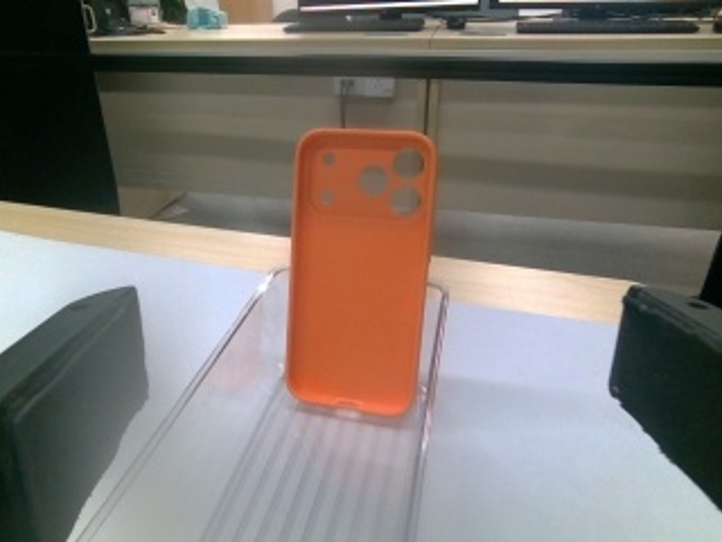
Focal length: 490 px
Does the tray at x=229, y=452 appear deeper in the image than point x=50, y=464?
yes
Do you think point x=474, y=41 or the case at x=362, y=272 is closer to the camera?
the case at x=362, y=272
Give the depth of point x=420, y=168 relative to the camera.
10.1 inches
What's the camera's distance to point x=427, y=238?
10.3 inches
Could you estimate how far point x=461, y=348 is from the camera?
13.1 inches
